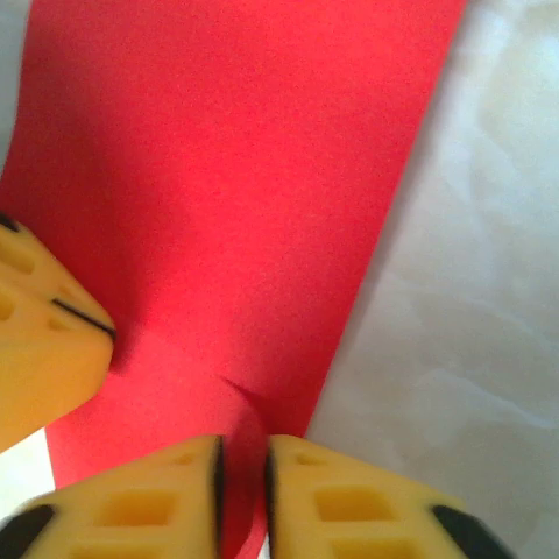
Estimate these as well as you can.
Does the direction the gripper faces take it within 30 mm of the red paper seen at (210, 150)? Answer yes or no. no
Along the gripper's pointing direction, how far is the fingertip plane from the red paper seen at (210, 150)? approx. 3.2 cm
